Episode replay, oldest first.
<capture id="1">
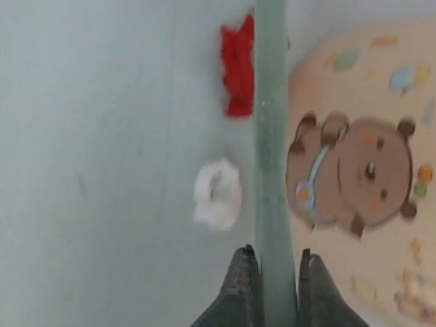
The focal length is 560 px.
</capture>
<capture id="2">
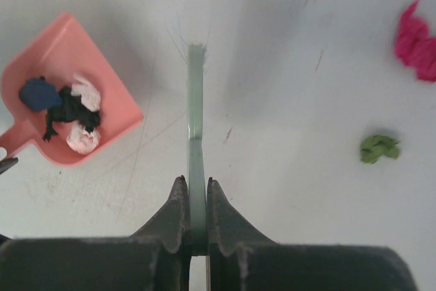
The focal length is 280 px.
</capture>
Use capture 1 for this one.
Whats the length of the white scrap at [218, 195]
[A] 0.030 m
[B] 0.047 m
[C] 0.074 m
B
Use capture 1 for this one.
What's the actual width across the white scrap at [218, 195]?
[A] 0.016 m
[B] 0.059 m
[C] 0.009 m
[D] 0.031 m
D
